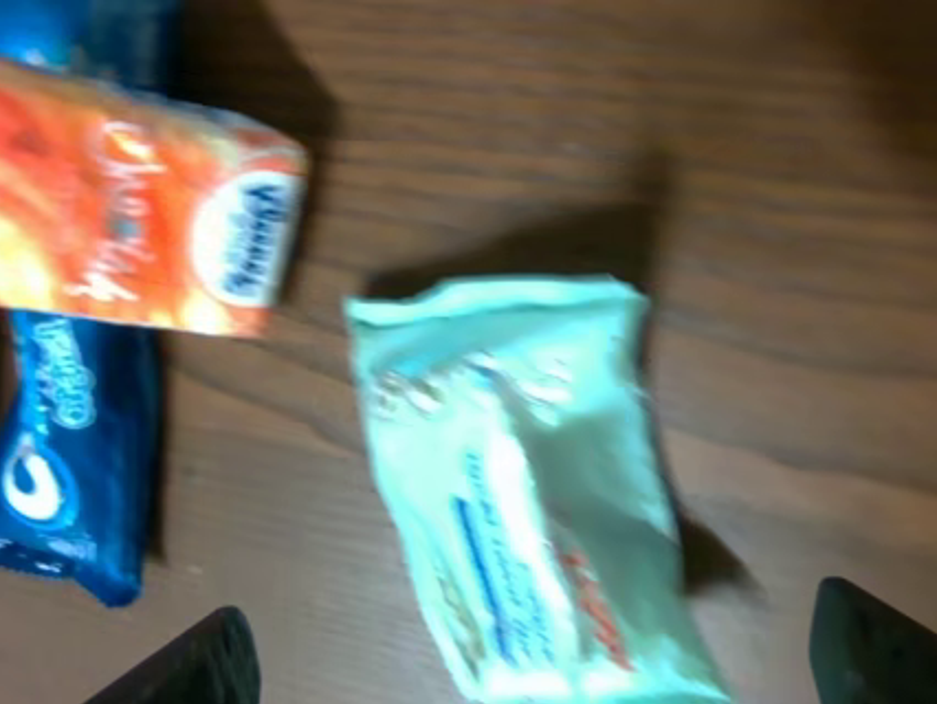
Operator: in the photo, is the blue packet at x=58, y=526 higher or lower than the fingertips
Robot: The blue packet at x=58, y=526 is higher in the photo.
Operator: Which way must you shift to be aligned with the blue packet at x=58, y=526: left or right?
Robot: Left!
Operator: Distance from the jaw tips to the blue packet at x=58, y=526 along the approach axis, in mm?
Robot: 105mm in the pointing direction.
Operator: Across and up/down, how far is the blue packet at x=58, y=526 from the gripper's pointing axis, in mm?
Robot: It's 138mm to the left and 55mm down in the gripper's frame.
